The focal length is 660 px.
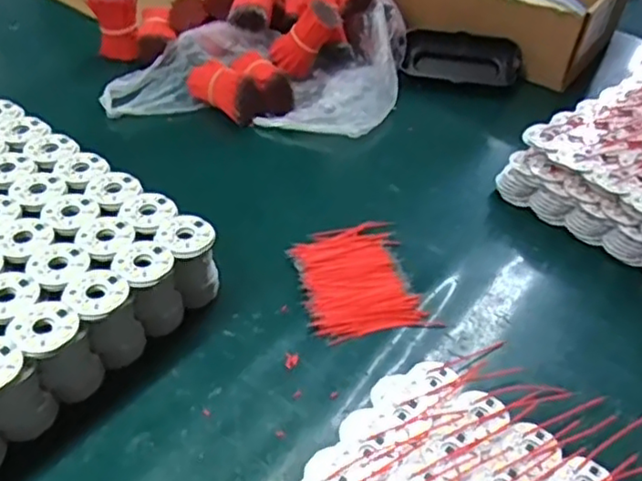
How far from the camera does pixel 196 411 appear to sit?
361 mm

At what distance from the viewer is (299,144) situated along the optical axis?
0.568m

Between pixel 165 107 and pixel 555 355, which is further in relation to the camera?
pixel 165 107

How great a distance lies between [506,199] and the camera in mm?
522

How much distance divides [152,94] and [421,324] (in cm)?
33.4

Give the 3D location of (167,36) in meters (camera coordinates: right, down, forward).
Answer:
(-0.143, -0.190, 0.616)

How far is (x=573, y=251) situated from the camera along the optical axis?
19.25 inches

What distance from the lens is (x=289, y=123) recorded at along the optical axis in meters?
0.569

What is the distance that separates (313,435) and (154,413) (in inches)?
3.45

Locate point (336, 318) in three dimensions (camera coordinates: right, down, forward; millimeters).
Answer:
(10, 49, 416)

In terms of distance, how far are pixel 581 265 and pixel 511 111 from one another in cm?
19.0

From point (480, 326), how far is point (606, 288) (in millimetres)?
107

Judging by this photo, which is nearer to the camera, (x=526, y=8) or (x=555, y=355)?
(x=555, y=355)

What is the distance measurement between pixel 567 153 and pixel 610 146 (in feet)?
0.107

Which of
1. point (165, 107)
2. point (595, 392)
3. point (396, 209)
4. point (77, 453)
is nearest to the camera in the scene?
point (77, 453)

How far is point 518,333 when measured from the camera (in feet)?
1.379

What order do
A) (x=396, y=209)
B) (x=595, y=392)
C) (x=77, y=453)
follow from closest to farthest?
(x=77, y=453) → (x=595, y=392) → (x=396, y=209)

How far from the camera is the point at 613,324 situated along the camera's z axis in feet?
1.434

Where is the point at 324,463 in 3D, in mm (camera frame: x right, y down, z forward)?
(2, 115, 340)

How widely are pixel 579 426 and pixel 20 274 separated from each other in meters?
0.309

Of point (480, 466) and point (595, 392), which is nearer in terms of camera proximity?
point (480, 466)

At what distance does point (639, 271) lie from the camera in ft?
1.538

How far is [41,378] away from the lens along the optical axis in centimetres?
33.4
